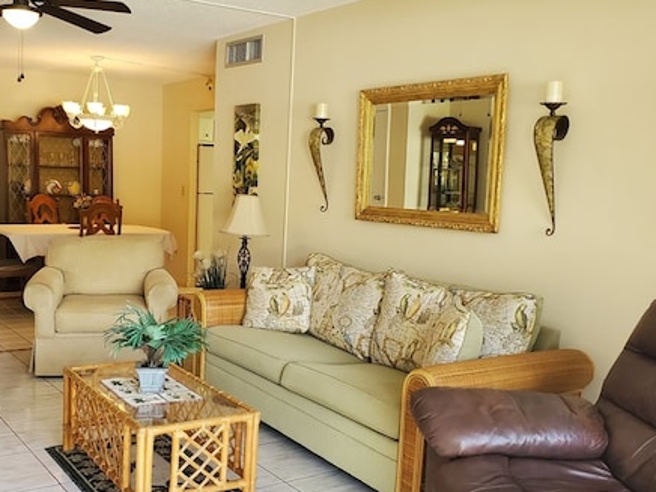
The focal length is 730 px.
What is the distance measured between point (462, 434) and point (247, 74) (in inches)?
150

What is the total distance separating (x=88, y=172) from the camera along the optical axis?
26.1ft

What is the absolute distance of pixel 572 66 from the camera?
130 inches

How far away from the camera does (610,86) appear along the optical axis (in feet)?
10.4

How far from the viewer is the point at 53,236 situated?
20.3 ft

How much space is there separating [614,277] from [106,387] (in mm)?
2176

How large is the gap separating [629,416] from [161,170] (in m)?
7.05

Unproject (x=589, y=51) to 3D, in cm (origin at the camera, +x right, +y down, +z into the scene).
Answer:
(111, -82, 325)

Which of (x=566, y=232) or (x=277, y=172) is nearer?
(x=566, y=232)

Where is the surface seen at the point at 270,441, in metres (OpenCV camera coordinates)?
(-0.29, 0.99, 3.65)

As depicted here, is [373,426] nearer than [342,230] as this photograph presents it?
Yes

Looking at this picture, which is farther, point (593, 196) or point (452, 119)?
point (452, 119)

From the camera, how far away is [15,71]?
7666 mm

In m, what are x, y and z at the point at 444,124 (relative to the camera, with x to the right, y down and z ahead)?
(0.60, -0.63, 3.90)

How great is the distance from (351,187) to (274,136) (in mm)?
931

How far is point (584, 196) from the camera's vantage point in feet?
10.7

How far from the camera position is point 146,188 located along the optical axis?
28.4 ft

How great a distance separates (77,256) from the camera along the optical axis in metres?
4.93

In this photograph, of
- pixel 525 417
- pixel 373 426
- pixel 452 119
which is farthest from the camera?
pixel 452 119

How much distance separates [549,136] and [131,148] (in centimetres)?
619

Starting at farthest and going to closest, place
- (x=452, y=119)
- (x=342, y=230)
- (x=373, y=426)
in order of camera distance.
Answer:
(x=342, y=230) → (x=452, y=119) → (x=373, y=426)

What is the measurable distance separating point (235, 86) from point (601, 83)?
3.07 meters

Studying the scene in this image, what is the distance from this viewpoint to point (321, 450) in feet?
10.7
